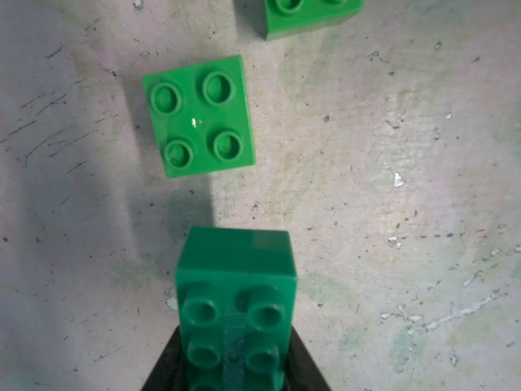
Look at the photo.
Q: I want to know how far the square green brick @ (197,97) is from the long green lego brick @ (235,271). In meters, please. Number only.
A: 0.048
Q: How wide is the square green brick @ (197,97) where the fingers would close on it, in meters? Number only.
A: 0.030
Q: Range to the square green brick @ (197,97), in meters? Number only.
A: 0.077
